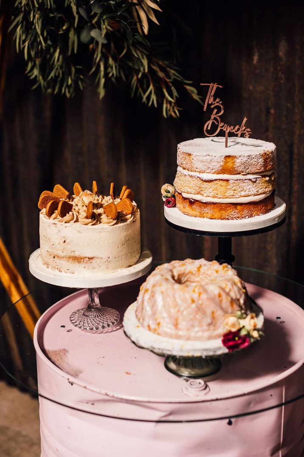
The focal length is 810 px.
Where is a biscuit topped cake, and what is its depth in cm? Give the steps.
Pixel: (89, 230)
Endpoints: (40, 227), (139, 234)
Size in pixels = √((139 − 40)² + (234 − 227)²) = 99 px
Physical size ≈ 20.6 cm
Distance from the camera = focal length × physical size / size in pixels = 810 × 20.6 / 99 = 168.5 cm
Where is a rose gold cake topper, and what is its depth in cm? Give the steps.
Pixel: (218, 118)
Endpoints: (201, 83), (238, 136)
Size in pixels = √((238 − 201)² + (136 − 83)²) = 65 px
Physical size ≈ 14.3 cm
Distance from the camera = focal length × physical size / size in pixels = 810 × 14.3 / 65 = 178.2 cm
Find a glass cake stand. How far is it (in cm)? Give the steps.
Pixel: (93, 284)
Endpoints: (30, 272), (144, 274)
Size in pixels = √((144 − 30)² + (274 − 272)²) = 114 px
Physical size ≈ 24.2 cm
Distance from the camera = focal length × physical size / size in pixels = 810 × 24.2 / 114 = 171.9 cm
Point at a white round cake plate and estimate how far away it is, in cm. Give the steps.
Pixel: (172, 342)
Endpoints: (125, 333), (262, 328)
Size in pixels = √((262 − 125)² + (333 − 328)²) = 137 px
Physical size ≈ 24.2 cm
Distance from the camera = focal length × physical size / size in pixels = 810 × 24.2 / 137 = 143.1 cm
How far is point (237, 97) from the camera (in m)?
2.315
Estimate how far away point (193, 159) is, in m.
1.692
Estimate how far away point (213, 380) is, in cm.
155.7
